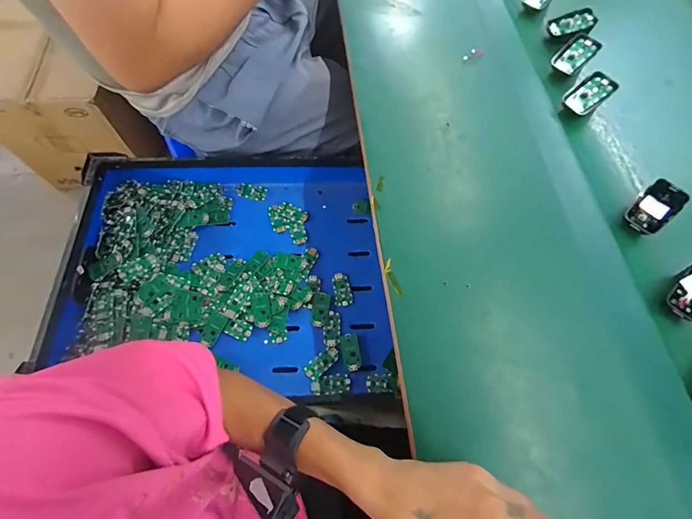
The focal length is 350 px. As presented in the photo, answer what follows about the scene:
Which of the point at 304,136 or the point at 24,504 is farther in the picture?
the point at 304,136

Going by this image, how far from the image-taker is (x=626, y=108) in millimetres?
552

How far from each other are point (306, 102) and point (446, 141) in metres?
0.278

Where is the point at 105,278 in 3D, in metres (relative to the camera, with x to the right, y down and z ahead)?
(-0.432, 0.033, 0.638)

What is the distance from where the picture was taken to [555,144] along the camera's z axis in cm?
52.2

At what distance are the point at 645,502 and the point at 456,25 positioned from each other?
0.705 meters

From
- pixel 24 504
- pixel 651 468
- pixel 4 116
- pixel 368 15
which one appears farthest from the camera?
pixel 4 116

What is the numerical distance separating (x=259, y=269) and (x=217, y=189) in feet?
0.668

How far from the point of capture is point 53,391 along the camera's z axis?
0.191 metres

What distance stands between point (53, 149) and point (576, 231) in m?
1.513

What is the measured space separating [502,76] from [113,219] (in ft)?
2.416

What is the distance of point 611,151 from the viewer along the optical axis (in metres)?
0.519

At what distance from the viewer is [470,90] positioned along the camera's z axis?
0.561m

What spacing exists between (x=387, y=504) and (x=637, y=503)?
257 millimetres

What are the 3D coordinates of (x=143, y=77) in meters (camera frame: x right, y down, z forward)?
(-0.265, -0.238, 0.464)

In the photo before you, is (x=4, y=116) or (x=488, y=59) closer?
(x=488, y=59)

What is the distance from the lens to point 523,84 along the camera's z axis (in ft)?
1.859

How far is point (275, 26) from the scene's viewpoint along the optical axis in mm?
687

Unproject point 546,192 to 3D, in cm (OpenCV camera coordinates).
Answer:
(27.6, -9.2, 48.7)

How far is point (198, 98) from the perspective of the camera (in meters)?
0.600

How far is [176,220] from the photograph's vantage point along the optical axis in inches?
27.69

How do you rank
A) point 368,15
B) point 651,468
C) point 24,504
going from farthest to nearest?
point 368,15 → point 651,468 → point 24,504
